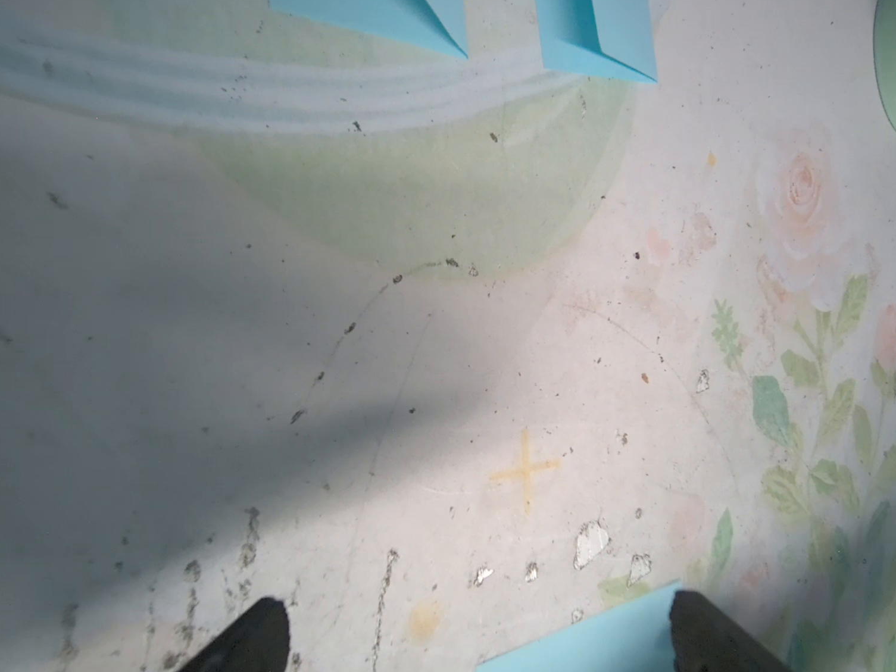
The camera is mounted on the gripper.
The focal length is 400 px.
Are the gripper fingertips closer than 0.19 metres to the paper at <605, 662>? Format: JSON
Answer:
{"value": true}
